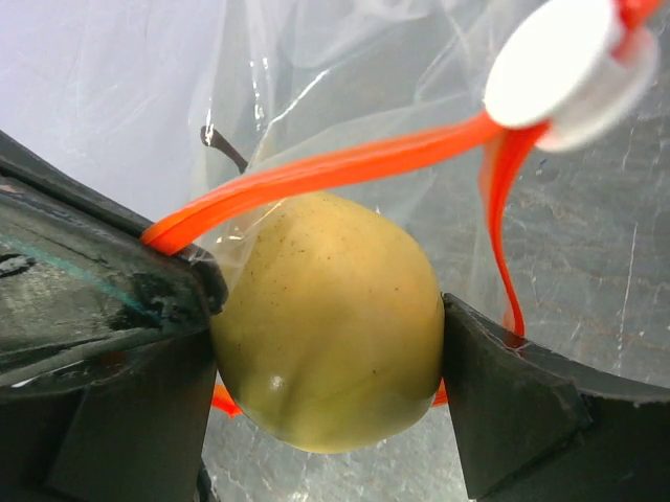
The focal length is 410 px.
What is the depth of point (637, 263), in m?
0.222
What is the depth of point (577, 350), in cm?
23.0
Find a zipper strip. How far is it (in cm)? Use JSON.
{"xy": [345, 162], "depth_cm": 7.0}
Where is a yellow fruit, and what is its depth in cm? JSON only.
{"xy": [331, 319], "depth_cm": 10.3}
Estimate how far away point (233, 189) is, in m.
0.074
